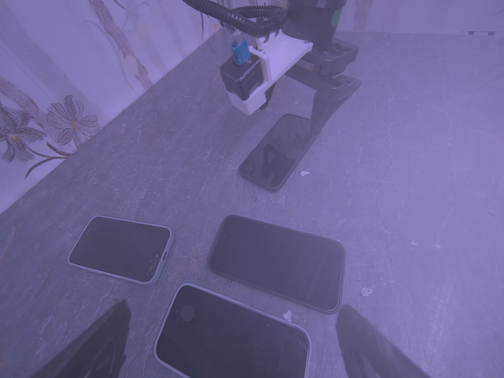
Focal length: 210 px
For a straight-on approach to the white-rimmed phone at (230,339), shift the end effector zero centimetres left and thirteen centimetres down.
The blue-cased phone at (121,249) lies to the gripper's left.
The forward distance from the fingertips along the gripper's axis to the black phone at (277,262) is twelve centimetres.
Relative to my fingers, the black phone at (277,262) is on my right.
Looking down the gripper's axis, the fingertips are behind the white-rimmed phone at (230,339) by seven centimetres.
